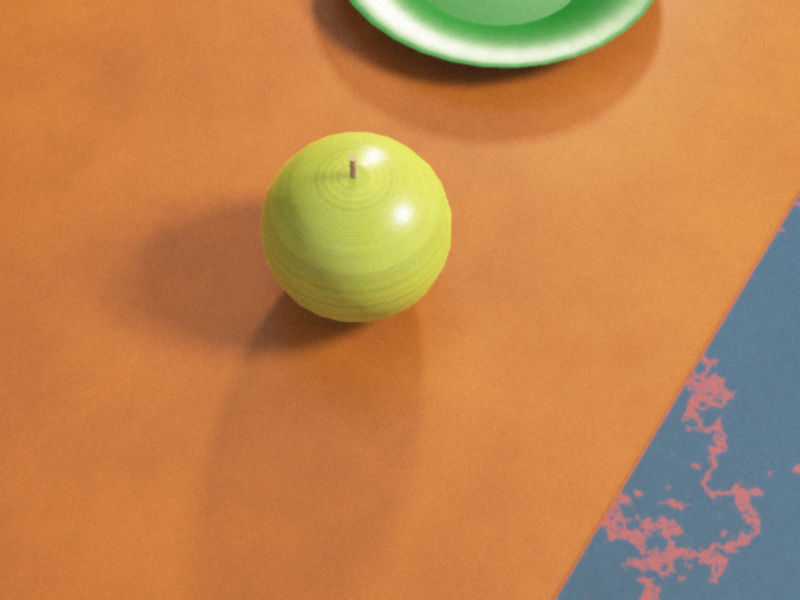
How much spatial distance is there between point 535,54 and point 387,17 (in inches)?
2.59

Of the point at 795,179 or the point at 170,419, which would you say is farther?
the point at 795,179

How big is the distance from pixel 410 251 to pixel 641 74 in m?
0.167

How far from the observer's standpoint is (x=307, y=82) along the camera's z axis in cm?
52.5

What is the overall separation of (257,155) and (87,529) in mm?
169

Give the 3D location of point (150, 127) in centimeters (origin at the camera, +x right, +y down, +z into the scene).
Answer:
(-10.4, -7.2, 51.3)

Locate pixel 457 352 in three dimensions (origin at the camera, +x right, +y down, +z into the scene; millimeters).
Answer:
(22, 20, 459)

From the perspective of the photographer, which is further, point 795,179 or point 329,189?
point 795,179

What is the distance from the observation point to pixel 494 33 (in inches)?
20.78

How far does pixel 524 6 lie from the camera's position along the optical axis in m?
0.542

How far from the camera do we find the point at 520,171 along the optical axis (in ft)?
1.646

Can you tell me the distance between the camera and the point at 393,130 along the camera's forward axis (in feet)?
1.681

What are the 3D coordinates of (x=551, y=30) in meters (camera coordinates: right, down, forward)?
(0.065, -0.116, 0.527)

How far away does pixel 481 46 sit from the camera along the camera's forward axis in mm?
520

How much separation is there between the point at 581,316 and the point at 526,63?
0.115 meters

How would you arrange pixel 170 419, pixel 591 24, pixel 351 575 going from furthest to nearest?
pixel 591 24, pixel 170 419, pixel 351 575

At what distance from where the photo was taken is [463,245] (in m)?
0.483

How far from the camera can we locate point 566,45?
0.518 meters

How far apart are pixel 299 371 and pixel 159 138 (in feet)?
0.411

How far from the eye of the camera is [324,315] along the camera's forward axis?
442 millimetres

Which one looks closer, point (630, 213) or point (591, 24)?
point (630, 213)

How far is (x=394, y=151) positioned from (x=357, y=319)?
6.1cm

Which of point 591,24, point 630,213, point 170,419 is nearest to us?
point 170,419
